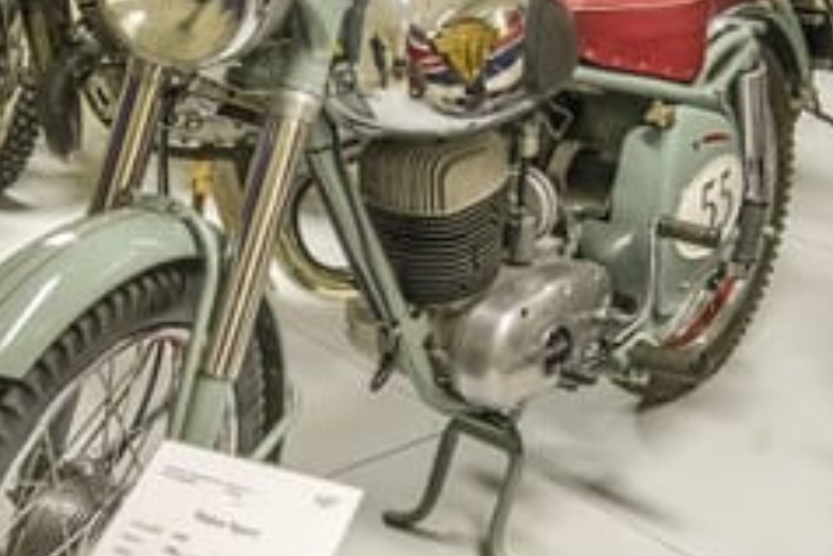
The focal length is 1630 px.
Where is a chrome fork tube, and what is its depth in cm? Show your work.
Pixel: (260, 229)
Edge pixels: (218, 375), (299, 92)
Span in the image = √((299 - 218)² + (375 - 92)²) = 294 px
Physical span ≈ 26.9 cm
Depth = focal length × physical span / span in the image = 1630 × 26.9 / 294 = 149.1 cm
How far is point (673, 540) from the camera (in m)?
2.14
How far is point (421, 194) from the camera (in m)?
1.83
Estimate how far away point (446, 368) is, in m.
1.94
